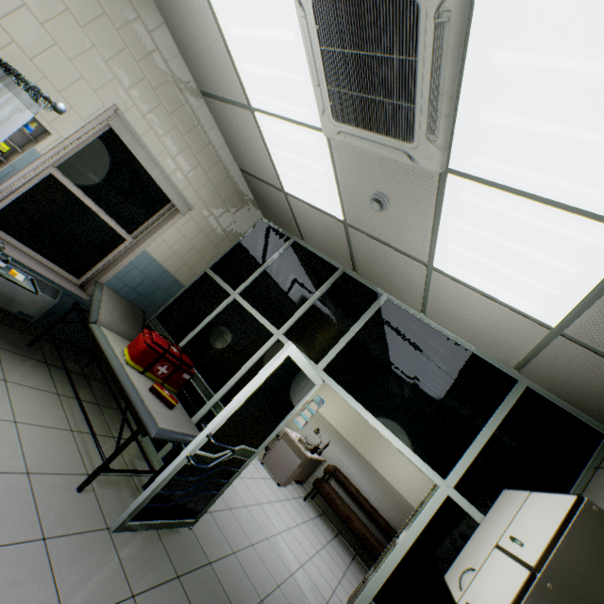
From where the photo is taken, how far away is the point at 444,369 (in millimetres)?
3121

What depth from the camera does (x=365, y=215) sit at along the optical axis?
2814 millimetres

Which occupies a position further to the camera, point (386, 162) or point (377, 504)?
point (377, 504)

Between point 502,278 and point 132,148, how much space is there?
12.1ft

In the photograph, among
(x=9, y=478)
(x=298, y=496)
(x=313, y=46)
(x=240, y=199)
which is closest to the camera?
(x=313, y=46)

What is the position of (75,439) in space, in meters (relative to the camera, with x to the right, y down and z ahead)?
(-2.08, 1.26, 2.77)

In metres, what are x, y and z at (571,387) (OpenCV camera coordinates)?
(2.21, 0.70, 2.48)

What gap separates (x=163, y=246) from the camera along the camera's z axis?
13.4 ft

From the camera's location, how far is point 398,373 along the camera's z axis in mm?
3225

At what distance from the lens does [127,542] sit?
2338 millimetres

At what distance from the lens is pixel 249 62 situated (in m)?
2.42

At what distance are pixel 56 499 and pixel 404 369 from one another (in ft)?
10.2

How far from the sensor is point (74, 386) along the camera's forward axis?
2998 millimetres

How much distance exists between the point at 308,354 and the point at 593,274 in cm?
260

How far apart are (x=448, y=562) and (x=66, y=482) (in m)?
3.06

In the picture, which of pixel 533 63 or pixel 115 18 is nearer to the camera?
pixel 533 63

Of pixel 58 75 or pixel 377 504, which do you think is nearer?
pixel 58 75

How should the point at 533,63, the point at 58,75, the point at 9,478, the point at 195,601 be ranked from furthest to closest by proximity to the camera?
the point at 58,75, the point at 195,601, the point at 9,478, the point at 533,63

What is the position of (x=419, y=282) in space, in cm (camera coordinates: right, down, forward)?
(116, -19, 299)

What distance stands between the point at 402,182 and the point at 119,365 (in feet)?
9.63

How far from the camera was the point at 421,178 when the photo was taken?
2020 millimetres

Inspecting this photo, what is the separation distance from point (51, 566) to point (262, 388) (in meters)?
1.67

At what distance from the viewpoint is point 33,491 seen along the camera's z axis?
2072mm
